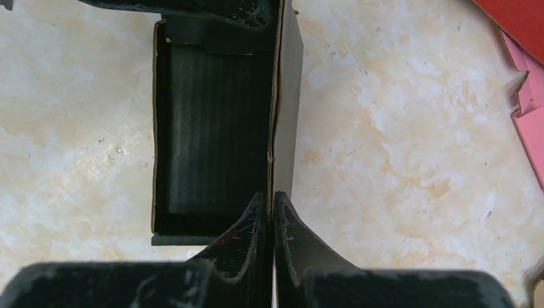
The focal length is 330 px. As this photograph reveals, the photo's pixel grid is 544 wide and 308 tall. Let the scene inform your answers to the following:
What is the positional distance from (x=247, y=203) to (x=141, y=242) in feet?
0.244

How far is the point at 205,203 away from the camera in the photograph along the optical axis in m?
0.222

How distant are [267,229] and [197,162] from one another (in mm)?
124

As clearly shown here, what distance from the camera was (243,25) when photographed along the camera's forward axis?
14.2 cm

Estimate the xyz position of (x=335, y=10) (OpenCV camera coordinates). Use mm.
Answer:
(44, -99, 226)

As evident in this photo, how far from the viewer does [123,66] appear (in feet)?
0.671

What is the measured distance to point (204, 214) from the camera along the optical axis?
223mm

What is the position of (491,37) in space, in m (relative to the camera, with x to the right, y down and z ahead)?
(0.173, -0.092, 0.254)

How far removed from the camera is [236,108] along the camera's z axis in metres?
0.215

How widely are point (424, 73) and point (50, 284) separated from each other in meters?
0.264

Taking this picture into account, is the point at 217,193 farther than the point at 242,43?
Yes

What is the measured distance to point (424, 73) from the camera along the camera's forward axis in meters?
0.246

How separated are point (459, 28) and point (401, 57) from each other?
0.054 meters

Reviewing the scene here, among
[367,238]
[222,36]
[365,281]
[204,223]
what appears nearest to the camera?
[365,281]

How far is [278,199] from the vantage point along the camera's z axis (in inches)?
5.04

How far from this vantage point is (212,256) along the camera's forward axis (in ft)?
0.257

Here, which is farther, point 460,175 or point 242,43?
point 460,175

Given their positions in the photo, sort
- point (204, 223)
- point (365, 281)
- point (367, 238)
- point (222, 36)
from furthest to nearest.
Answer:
point (367, 238) > point (204, 223) > point (222, 36) > point (365, 281)

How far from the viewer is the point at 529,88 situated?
261mm

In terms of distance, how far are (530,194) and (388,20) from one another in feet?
0.662

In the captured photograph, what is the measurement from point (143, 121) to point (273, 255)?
0.141m

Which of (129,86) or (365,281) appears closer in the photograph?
(365,281)

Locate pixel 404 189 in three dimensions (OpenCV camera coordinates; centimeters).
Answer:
(10.4, 2.8, 25.6)
